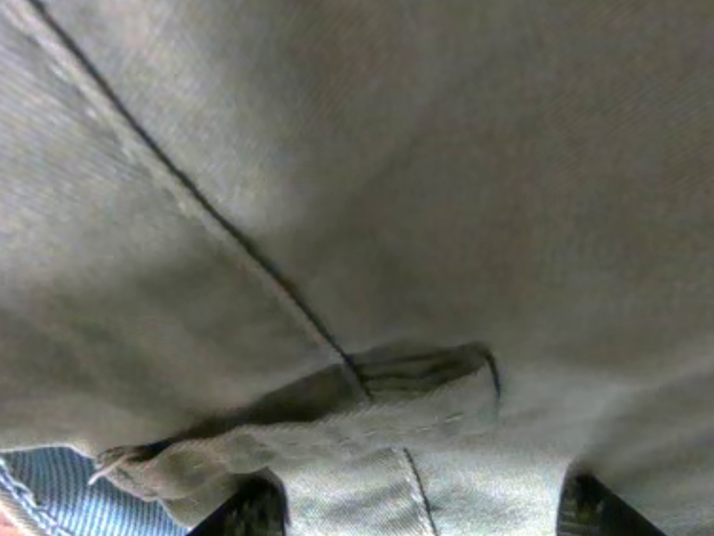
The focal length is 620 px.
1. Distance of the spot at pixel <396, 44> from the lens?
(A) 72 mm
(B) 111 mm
A
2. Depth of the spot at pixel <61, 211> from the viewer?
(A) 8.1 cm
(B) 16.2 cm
A
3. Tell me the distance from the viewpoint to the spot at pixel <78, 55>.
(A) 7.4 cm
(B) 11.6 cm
A
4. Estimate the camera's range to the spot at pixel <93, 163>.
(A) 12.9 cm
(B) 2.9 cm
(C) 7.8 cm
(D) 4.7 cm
C
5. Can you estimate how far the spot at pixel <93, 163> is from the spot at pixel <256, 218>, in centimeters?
2.0 cm
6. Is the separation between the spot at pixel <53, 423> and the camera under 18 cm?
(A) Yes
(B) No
A
